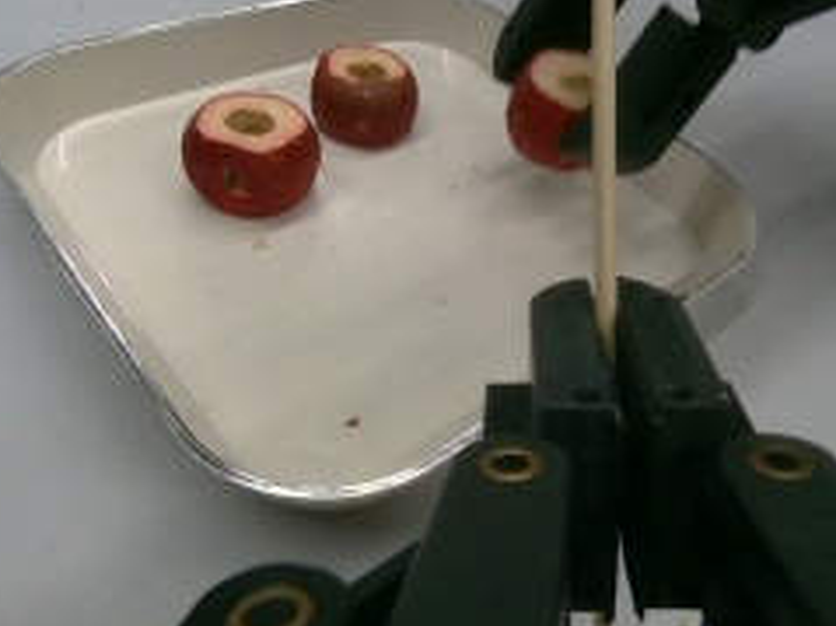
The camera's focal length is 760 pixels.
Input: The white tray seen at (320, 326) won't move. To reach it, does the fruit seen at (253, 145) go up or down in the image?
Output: Down.
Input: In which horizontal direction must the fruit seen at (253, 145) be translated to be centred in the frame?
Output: Right.
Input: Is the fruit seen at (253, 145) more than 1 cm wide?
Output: Yes.
